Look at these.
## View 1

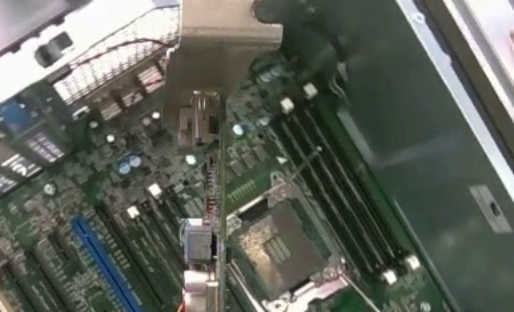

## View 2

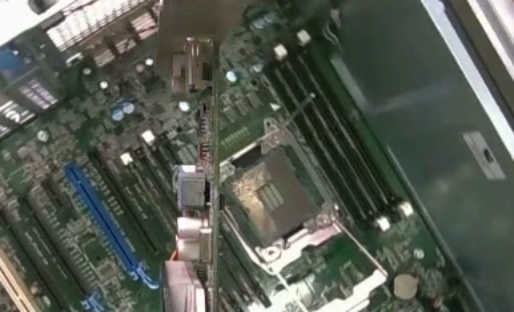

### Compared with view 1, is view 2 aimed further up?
No.

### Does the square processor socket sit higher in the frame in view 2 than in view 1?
Yes.

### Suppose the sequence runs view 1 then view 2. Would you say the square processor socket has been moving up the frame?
Yes.

